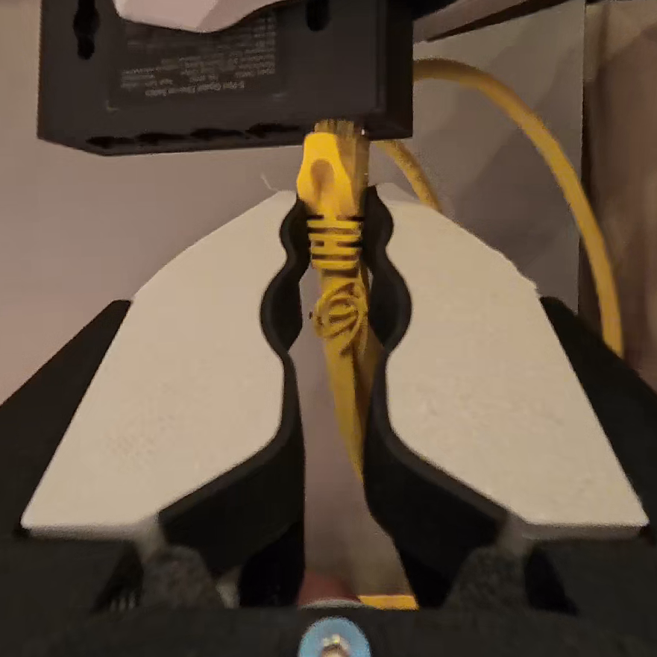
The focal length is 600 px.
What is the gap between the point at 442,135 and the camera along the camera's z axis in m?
0.305

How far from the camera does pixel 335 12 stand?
0.110m

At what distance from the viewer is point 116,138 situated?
130 mm

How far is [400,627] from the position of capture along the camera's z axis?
5.5 cm

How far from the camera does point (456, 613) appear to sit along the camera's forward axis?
5.6cm
